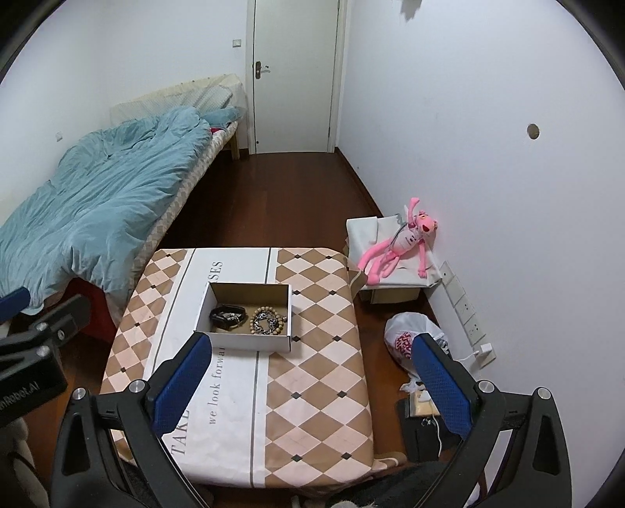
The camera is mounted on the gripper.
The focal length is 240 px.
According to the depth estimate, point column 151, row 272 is 0.574 m from the camera.
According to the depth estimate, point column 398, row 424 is 0.696 m from the camera.
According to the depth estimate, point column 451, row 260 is 0.823 m from the camera.
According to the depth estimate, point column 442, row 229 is 0.866 m from the camera.
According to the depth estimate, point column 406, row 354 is 0.748 m from the camera.
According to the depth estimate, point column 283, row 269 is 0.610 m from the camera.
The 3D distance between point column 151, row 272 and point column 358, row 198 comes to 1.552 m.
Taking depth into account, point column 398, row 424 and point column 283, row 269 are 0.694 m apart.
